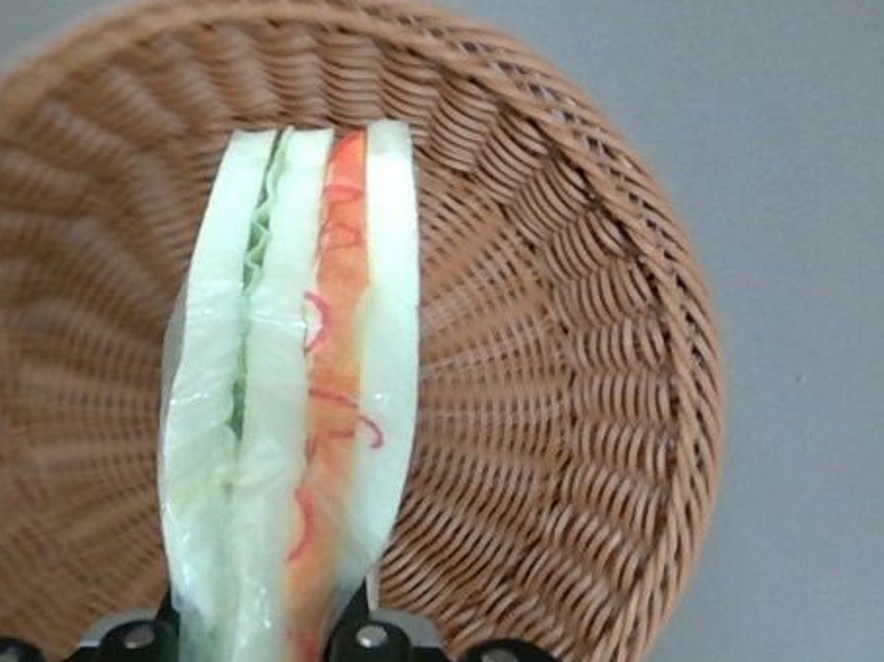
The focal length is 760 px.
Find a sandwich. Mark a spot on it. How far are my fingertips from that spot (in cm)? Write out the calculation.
Where the fingertips would meet: pixel (278, 579), depth: about 16.3 cm
Sandwich: pixel (293, 446), depth: about 13.5 cm
Ahead = object depth - fingertip depth = 13.5 - 16.3 = -2.8 cm
Right of the fingertips: about 0.5 cm
Down from the fingertips: about -3.3 cm
Distance = sqrt(ahead^2 + right^2 + down^2) = sqrt((-2.8)^2 + 0.5^2 + (-3.3)^2) = 4.4 cm
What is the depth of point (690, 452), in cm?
24.1
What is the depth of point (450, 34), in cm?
23.0
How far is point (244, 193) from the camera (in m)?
0.157
